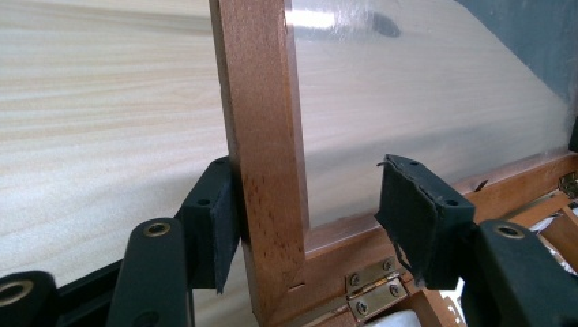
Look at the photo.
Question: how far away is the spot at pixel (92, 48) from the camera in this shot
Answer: Around 7.2 inches.

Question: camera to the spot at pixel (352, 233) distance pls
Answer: Around 3.8 inches.

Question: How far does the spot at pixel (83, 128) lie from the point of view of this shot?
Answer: Around 6.0 inches.

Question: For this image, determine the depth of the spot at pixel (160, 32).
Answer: Around 8.3 inches.

